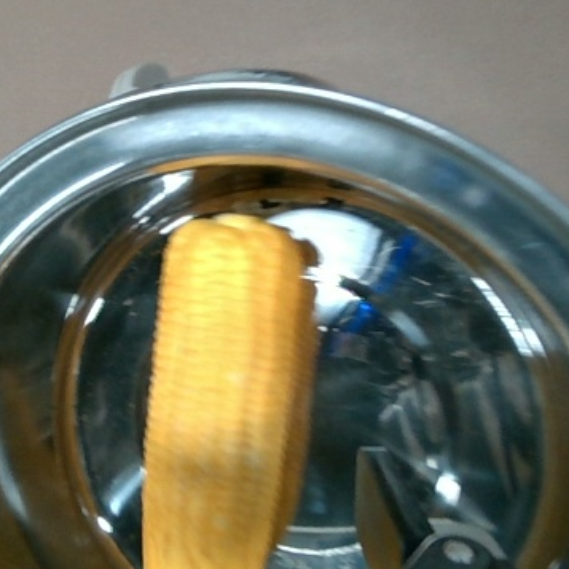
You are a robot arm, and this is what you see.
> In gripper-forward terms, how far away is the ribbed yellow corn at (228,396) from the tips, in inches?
Around 1.1in forward.
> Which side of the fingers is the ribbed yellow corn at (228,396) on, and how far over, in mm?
13mm to the right to line up with the ribbed yellow corn at (228,396).
